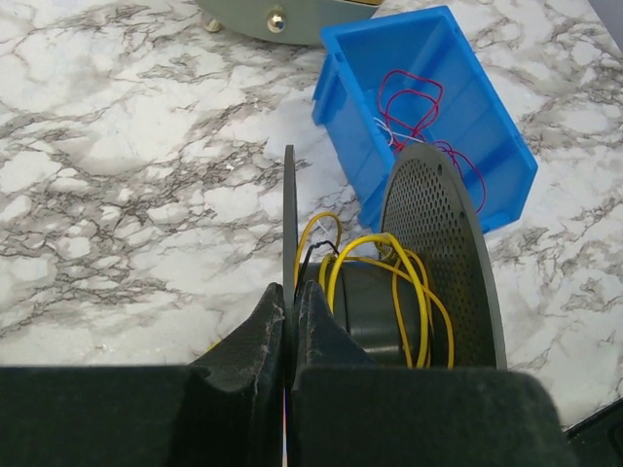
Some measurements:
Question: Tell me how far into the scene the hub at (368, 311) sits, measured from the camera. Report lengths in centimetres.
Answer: 18.0 centimetres

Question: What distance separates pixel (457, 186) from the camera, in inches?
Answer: 6.2 inches

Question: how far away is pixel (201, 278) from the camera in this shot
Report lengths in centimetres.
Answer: 42.6 centimetres

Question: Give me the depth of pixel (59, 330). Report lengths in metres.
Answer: 0.387 metres

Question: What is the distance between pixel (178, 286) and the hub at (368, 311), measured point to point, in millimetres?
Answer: 286 millimetres

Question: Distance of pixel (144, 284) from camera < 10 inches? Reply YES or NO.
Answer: NO

